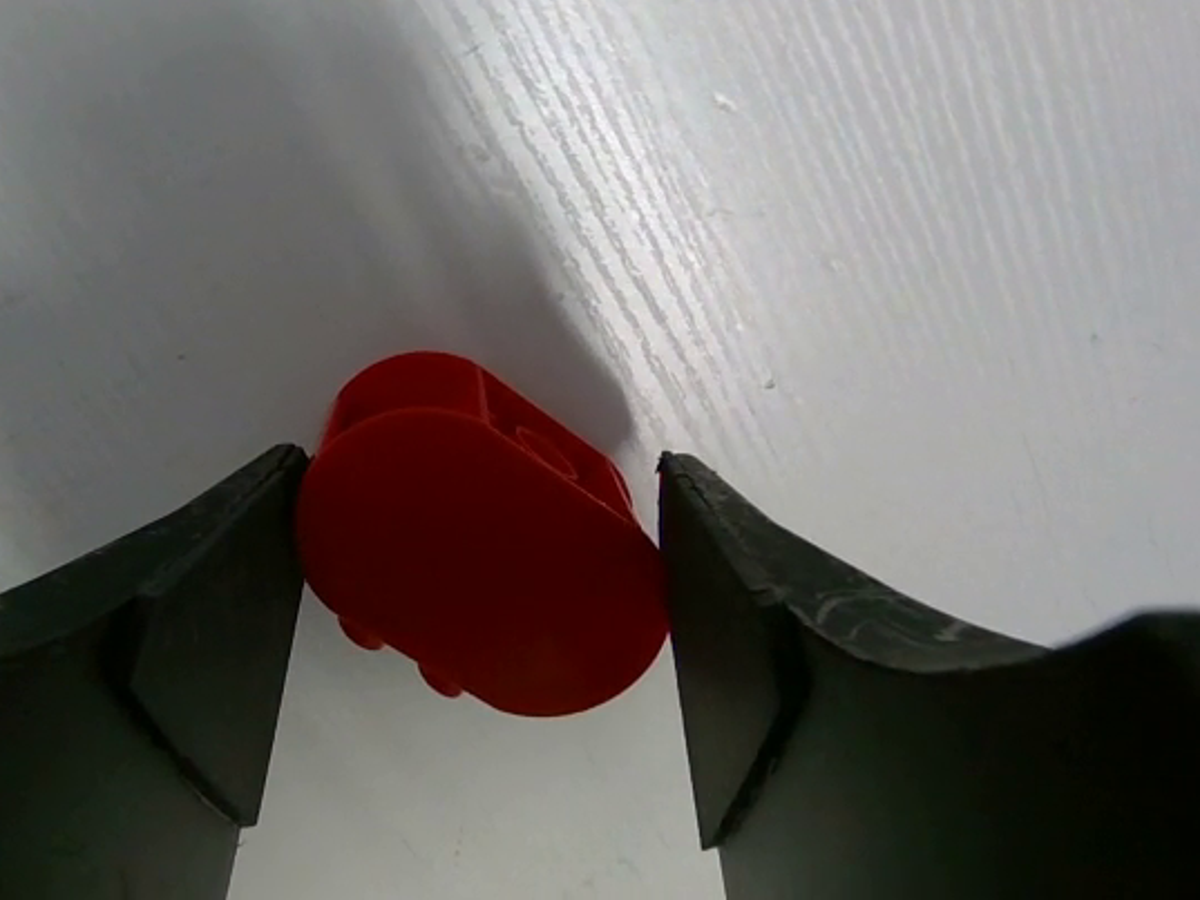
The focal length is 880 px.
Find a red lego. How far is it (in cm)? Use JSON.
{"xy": [481, 546], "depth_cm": 12.9}
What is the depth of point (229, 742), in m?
0.106
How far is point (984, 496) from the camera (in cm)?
18.2
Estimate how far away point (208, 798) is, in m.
0.100
